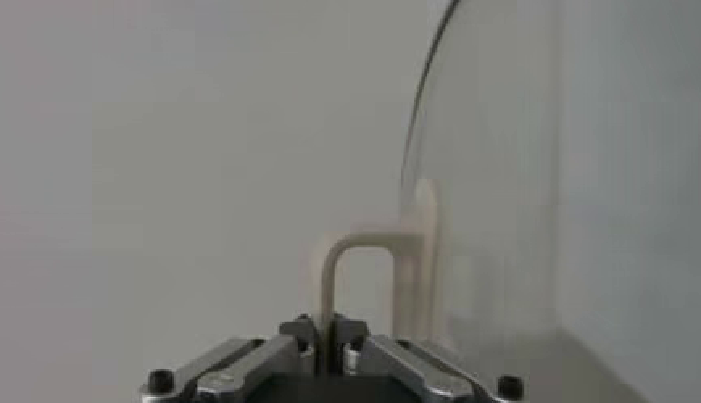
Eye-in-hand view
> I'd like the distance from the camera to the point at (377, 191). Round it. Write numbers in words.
Sixty centimetres.
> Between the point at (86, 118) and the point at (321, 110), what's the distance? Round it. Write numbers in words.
Twenty-seven centimetres.
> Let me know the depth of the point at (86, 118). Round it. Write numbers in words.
Fifty-nine centimetres.
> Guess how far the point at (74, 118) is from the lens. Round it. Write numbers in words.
Fifty-nine centimetres.
